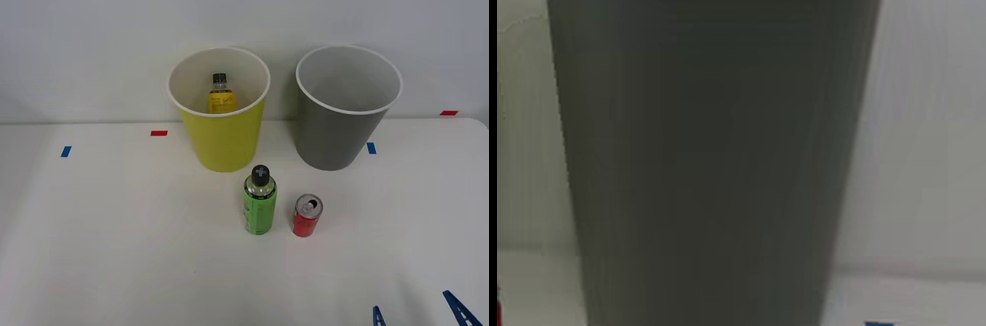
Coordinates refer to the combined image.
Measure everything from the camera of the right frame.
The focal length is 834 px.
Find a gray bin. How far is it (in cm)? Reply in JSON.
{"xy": [709, 160], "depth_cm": 44.1}
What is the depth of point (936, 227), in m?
0.623
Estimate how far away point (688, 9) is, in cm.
40.3
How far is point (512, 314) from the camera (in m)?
0.570
